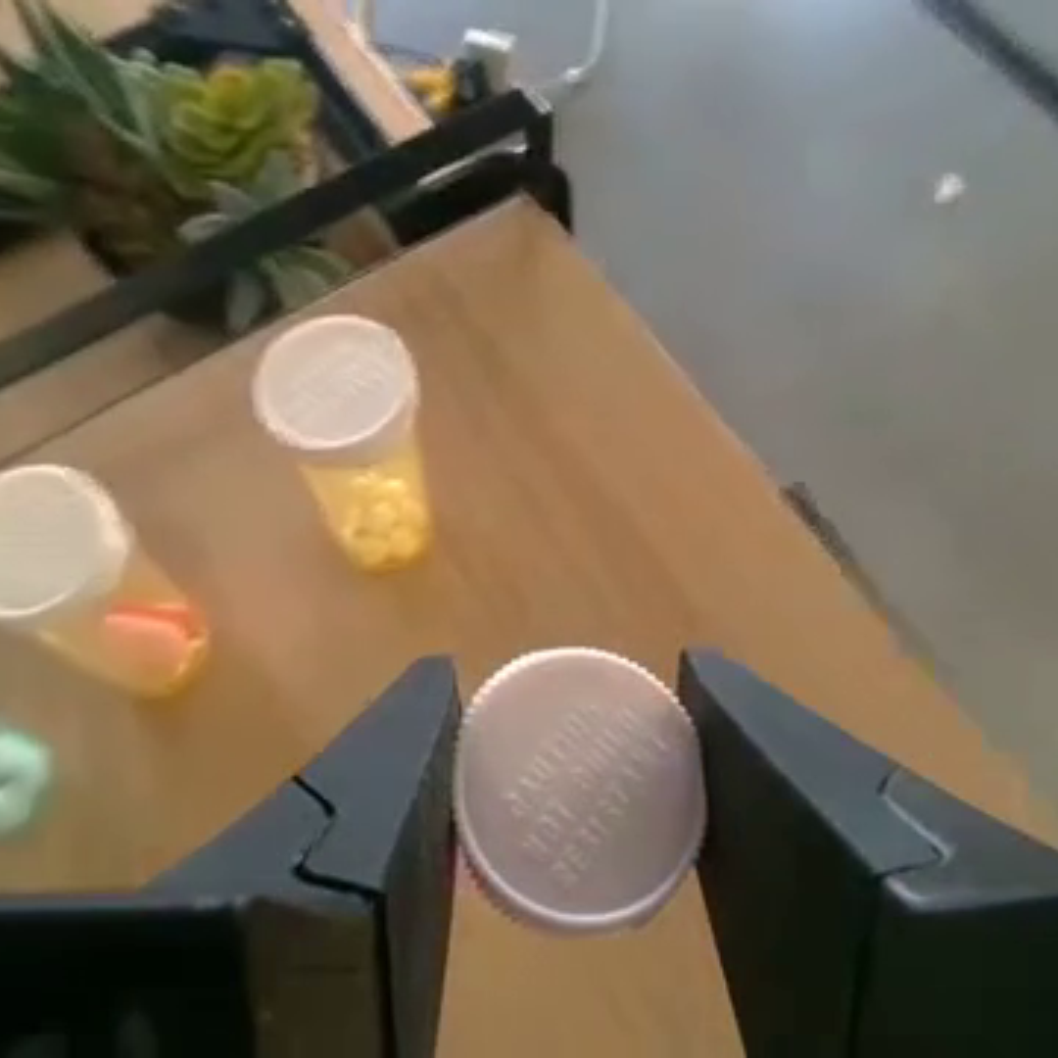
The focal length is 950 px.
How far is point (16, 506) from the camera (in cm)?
14.9
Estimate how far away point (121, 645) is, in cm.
17.3
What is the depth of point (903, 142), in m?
1.52
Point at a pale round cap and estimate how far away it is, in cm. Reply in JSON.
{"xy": [574, 792], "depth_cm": 9.3}
